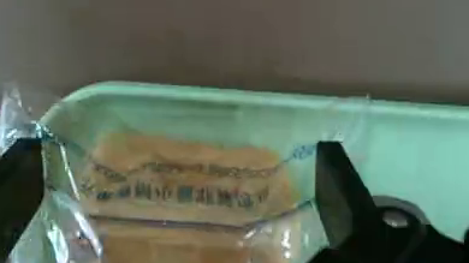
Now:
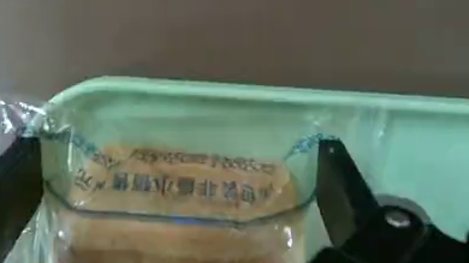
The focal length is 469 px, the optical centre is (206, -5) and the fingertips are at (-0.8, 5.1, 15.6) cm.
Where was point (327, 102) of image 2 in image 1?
[325, 107]
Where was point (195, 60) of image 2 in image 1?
[193, 67]
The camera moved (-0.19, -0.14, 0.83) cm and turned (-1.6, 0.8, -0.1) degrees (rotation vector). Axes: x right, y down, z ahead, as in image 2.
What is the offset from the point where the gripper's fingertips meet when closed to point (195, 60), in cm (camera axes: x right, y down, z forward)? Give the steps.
Same point in image 1: (193, 67)
Lens distortion: small
Corrected for the turn = (193, 67) rotated by (1.6, -0.8, 0.1) degrees = (186, 54)
Shift in x = 186 - 195 = -9 px, too small to triangulate
Estimated depth: about 16.3 cm
Right of the camera = (x - centre x) * depth / focal length = (195 - 206) * 16.3 / 469 = -0.4 cm
Down from the camera = (y - centre y) * depth / focal length = (60 - (-5)) * 16.3 / 469 = 2.3 cm
Offset = (right, down, depth) - fingertips = (-0.4, 2.3, 16.3) - (-0.8, 5.1, 15.6) = (0.4, -2.8, 0.7) cm
Is that point where the fingertips would close? no
